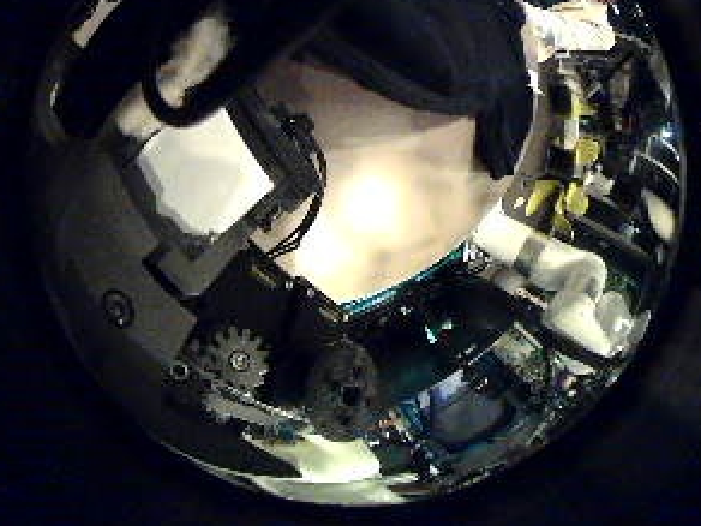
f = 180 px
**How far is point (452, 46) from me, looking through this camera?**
Approximately 0.074 m.

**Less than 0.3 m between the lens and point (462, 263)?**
Nope.

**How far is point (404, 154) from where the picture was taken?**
Approximately 0.153 m.

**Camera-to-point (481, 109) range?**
Approximately 0.129 m.

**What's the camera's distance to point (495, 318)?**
Approximately 0.337 m.

